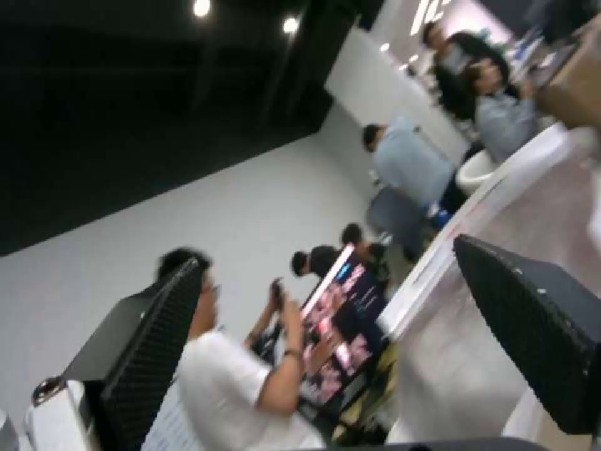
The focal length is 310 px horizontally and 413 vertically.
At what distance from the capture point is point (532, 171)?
1.091 ft

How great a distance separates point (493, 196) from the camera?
0.366m

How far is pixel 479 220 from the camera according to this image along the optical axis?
0.379 metres

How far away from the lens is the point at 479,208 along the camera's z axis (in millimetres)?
377

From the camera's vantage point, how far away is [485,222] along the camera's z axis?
375 mm
